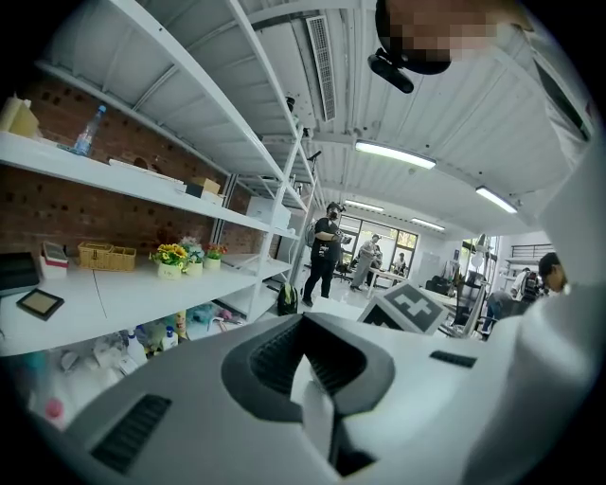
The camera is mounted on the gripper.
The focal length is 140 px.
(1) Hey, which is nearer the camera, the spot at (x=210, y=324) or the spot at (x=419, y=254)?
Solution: spot at (x=210, y=324)
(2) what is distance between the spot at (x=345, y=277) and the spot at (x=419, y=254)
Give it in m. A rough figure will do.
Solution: 2.8
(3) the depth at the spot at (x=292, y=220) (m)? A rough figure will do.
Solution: 2.8
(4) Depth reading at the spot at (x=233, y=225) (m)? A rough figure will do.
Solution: 1.5
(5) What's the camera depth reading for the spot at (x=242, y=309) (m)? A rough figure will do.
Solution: 1.2
